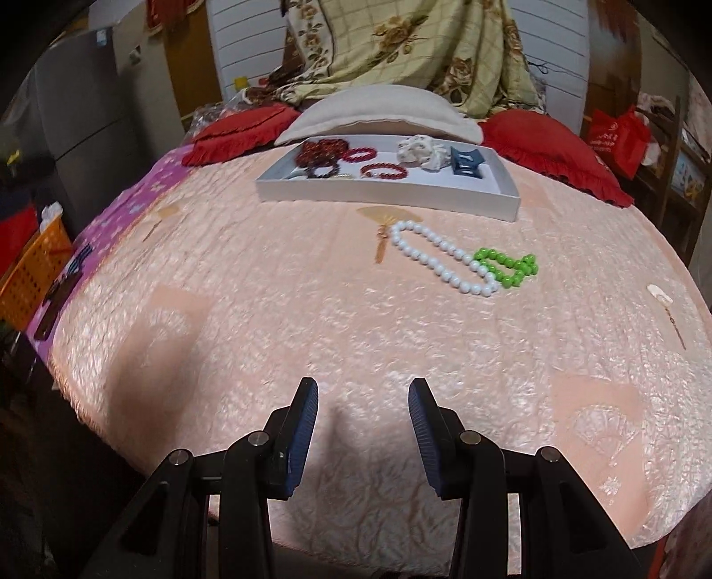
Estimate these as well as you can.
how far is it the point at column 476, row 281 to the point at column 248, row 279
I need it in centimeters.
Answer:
Approximately 20.3 cm
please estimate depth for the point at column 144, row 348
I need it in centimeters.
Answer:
Approximately 19.5 cm
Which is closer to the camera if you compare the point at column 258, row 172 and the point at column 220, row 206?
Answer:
The point at column 220, row 206
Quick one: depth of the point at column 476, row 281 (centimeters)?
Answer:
Approximately 21.9 cm
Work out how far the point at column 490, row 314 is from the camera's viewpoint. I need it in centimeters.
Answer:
Approximately 19.6 cm
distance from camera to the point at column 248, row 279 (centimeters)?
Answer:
Approximately 23.8 cm
